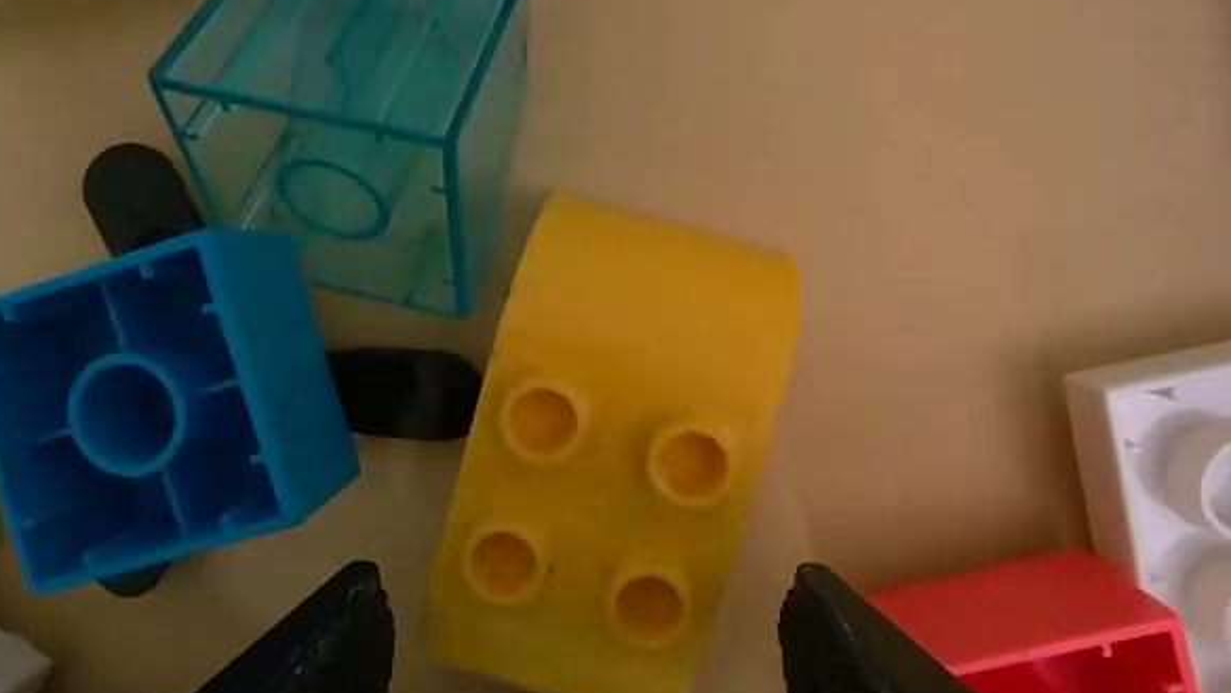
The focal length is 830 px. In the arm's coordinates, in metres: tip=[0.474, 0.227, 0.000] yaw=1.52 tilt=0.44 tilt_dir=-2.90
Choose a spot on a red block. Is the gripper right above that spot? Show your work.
Red block: pixel (1036, 643)
Spot straight below the gripper: (582, 609)
Offset right in the picture ≈ 0.049 m
Offset up in the picture ≈ -0.002 m
Picture right, in the arm's axes = (cos(yaw), sin(yaw)) = (cos(1.52), sin(1.52)) = (0.051, 0.999)
Picture up, in the arm's axes = (-sin(yaw), cos(yaw)) = (-0.999, 0.051)
Move = offset right · picture right + offset up · picture up = 0.049 · (0.051, 0.999) + (-0.002) · (-0.999, 0.051) = (0.004, 0.049) m
Target = tip + move = (0.474, 0.227) + (0.004, 0.049) = (0.478, 0.276) m
Distance to move = √(0.004² + 0.049²) = 0.049 m
Lined up (within 0.02 m)? 0.049 ≥ 0.02, so no
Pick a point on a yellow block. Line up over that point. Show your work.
Yellow block: pixel (593, 496)
Spot straight below the gripper: (582, 609)
Offset right in the picture ≈ 0.001 m
Offset up in the picture ≈ 0.014 m
Picture right, in the arm's axes = (cos(yaw), sin(yaw)) = (cos(1.52), sin(1.52)) = (0.051, 0.999)
Picture up, in the arm's axes = (-sin(yaw), cos(yaw)) = (-0.999, 0.051)
Move = offset right · picture right + offset up · picture up = 0.001 · (0.051, 0.999) + 0.014 · (-0.999, 0.051) = (-0.014, 0.002) m
Target = tip + move = (0.474, 0.227) + (-0.014, 0.002) = (0.460, 0.229) m
Distance to move = √((-0.014)² + 0.002²) = 0.014 m
Already lined up (within 0.02 m)? 0.014 < 0.02, so yes
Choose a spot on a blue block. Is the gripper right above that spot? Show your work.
Blue block: pixel (169, 409)
Spot straight below the gripper: (582, 609)
Offset right in the picture ≈ -0.046 m
Offset up in the picture ≈ 0.024 m
Picture right, in the arm's axes = (cos(yaw), sin(yaw)) = (cos(1.52), sin(1.52)) = (0.051, 0.999)
Picture up, in the arm's axes = (-sin(yaw), cos(yaw)) = (-0.999, 0.051)
Move = offset right · picture right + offset up · picture up = -0.046 · (0.051, 0.999) + 0.024 · (-0.999, 0.051) = (-0.026, -0.045) m
Target = tip + move = (0.474, 0.227) + (-0.026, -0.045) = (0.448, 0.182) m
Distance to move = √((-0.026)² + (-0.045)²) = 0.052 m
Lined up (within 0.02 m)? 0.052 ≥ 0.02, so no
